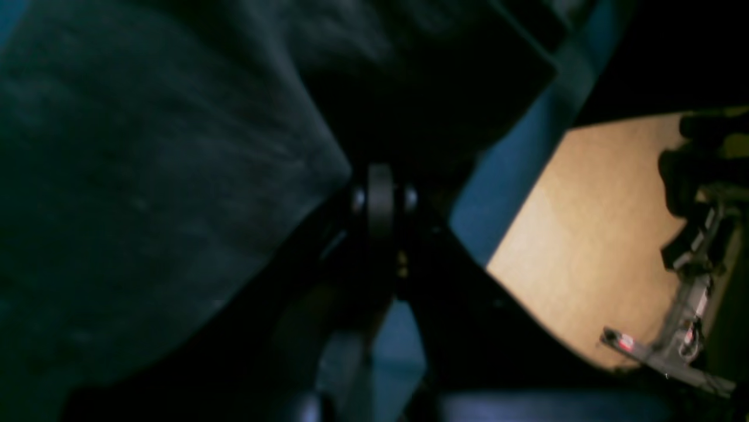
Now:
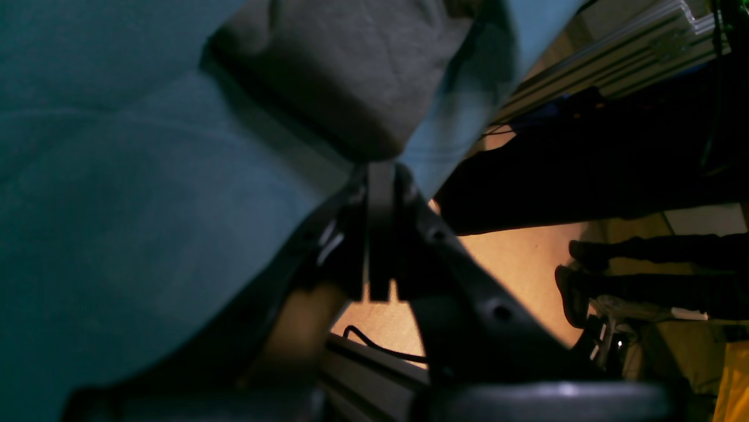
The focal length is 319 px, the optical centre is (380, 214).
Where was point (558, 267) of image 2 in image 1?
[663, 152]
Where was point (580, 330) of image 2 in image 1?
[682, 222]
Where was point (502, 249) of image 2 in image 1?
[588, 143]
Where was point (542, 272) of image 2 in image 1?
[640, 161]
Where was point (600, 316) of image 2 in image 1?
[709, 201]
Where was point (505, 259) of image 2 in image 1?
[592, 154]
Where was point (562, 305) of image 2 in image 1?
[664, 195]
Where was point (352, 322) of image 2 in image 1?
hidden
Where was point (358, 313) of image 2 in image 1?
hidden
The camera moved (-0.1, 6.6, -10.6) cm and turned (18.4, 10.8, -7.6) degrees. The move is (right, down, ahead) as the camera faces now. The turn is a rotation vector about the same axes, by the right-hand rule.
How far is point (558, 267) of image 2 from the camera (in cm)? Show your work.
Same point in image 1: (663, 152)
Lens distortion: small
With the camera's turn undone = (663, 152) rotated by (-18.4, -10.8, 7.6) degrees = (570, 286)
Parallax in y = 286 - 267 = 19 px
Pixels from centre = 286 - 214 = 72 px
Depth = (focal length * move down - pixels from centre * move ahead) / parallax = (319 * 6.6 - 72 * (-10.6)) / 19 = (2105.4 - (-763.2)) / 19 = 2868.6 / 19 = 151.0 cm
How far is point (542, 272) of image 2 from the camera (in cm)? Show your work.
Same point in image 1: (640, 161)
Lens distortion: small
With the camera's turn undone = (640, 161) rotated by (-18.4, -10.8, 7.6) degrees = (553, 292)
Parallax in y = 292 - 272 = 20 px
Pixels from centre = 292 - 214 = 78 px
Depth = (focal length * move down - pixels from centre * move ahead) / parallax = (319 * 6.6 - 78 * (-10.6)) / 20 = (2105.4 - (-826.8)) / 20 = 2932.2 / 20 = 146.6 cm
